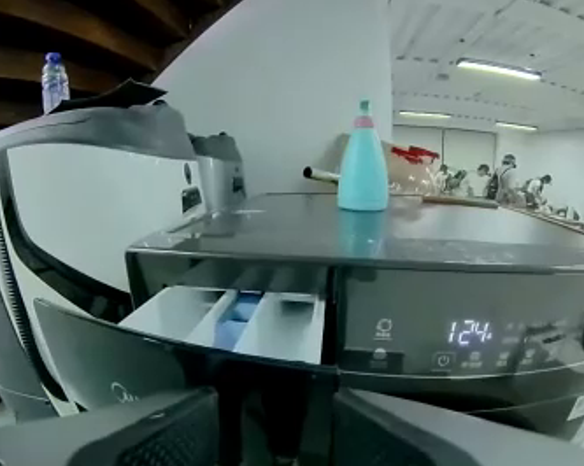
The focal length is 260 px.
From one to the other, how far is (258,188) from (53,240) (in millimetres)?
1347

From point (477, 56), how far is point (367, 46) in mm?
2852

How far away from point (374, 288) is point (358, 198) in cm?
25.2

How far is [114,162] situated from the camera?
0.415 meters

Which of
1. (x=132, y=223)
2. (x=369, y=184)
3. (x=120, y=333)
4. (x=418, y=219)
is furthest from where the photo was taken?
(x=132, y=223)

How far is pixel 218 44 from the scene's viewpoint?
1.447m

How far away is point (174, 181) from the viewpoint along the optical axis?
1.838 ft

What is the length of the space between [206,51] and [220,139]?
0.744 metres

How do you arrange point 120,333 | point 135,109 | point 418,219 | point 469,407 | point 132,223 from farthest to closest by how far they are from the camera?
1. point 135,109
2. point 132,223
3. point 418,219
4. point 469,407
5. point 120,333

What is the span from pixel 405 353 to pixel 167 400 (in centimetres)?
17.8

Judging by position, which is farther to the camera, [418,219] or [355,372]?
[418,219]

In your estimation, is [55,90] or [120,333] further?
[55,90]

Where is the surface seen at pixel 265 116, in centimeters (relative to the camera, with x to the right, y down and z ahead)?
(-15.6, -71.5, 156.9)

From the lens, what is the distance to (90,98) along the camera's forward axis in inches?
19.13

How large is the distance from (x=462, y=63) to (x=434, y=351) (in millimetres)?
4049

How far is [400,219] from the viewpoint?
0.340m

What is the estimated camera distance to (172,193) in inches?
21.68

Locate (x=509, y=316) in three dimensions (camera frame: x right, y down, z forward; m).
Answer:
(0.172, 0.061, 0.170)

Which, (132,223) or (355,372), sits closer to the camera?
(355,372)

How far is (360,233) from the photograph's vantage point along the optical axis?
0.263 m

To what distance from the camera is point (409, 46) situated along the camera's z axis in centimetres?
310.0

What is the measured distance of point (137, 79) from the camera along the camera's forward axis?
149.1 centimetres

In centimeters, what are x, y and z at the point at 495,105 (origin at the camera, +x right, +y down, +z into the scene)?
(372.6, -240.5, 405.6)
